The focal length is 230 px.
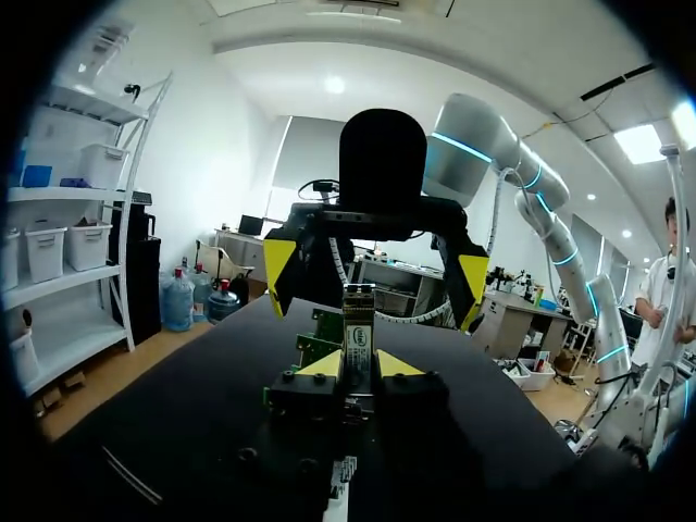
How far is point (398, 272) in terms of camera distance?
9.696ft

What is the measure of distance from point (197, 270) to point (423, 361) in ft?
6.53

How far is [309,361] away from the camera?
18.5cm

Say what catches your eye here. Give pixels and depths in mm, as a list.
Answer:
- optical module (358, 327): 102 mm

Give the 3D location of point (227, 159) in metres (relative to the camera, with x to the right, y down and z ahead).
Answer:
(-1.606, -1.308, 2.253)

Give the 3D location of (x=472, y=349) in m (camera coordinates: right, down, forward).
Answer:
(0.331, 0.244, 0.576)

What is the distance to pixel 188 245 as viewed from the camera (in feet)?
6.47

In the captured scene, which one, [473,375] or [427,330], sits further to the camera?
[427,330]

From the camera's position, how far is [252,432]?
0.19 m

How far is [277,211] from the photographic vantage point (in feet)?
10.09

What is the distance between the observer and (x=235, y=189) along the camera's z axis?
2.63 meters

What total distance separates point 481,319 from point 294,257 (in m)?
1.68

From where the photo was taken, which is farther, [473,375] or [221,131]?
[221,131]

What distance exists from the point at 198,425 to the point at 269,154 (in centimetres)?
355.6

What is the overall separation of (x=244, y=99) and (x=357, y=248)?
2.50m

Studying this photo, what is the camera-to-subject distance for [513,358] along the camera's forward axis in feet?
5.54

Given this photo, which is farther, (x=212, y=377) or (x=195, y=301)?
(x=195, y=301)

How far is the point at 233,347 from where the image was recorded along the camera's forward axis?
1.169 ft
